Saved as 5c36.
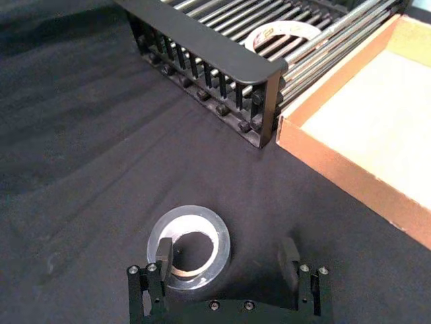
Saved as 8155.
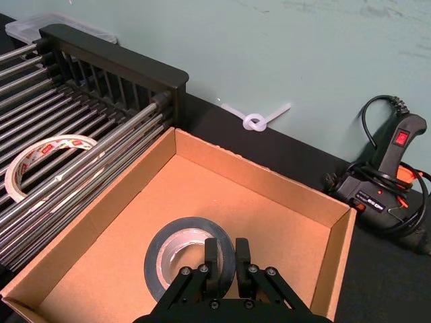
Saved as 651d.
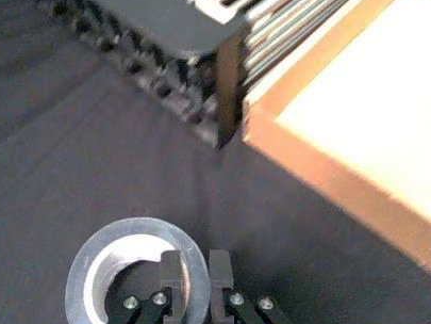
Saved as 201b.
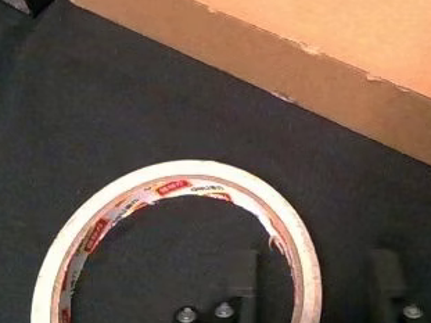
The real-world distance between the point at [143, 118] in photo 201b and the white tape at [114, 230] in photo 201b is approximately five centimetres.
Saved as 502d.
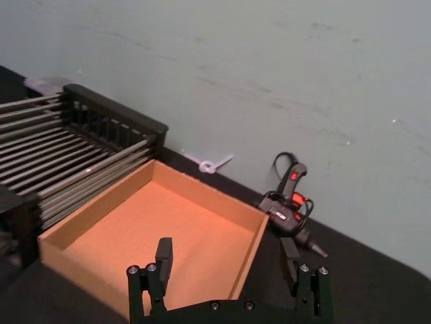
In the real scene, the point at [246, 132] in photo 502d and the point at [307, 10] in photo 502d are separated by nineteen centimetres, point to point.
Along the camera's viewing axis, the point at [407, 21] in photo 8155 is twenty-one centimetres out.
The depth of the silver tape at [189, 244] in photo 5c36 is twenty-one centimetres.
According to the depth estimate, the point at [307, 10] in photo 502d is thirty-five centimetres from the camera.
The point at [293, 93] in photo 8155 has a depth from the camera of thirty-one centimetres.
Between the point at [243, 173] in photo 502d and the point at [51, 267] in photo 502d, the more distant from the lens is the point at [243, 173] in photo 502d.
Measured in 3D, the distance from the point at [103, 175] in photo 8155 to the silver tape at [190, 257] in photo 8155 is eleven centimetres.
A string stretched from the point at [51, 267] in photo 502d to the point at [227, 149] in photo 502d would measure thirty-one centimetres.
